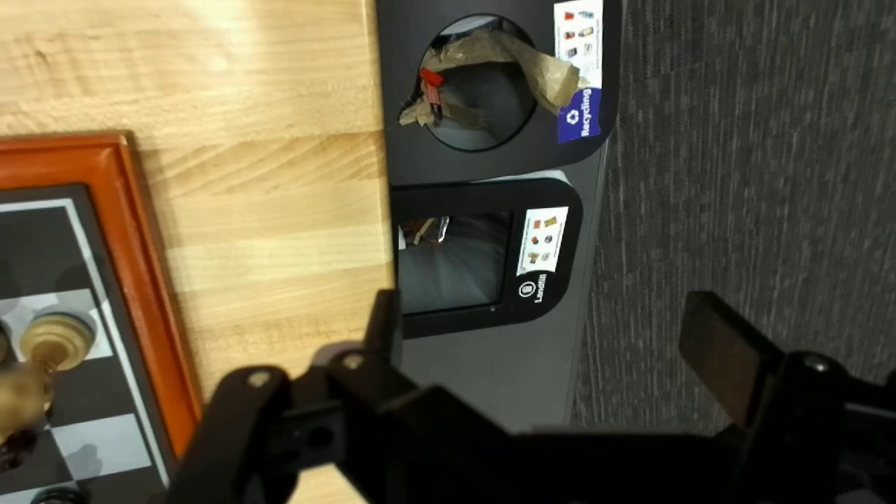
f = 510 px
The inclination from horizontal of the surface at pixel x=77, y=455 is 1 deg.
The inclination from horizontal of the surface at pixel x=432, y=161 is 1 deg.
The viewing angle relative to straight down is 29 deg.
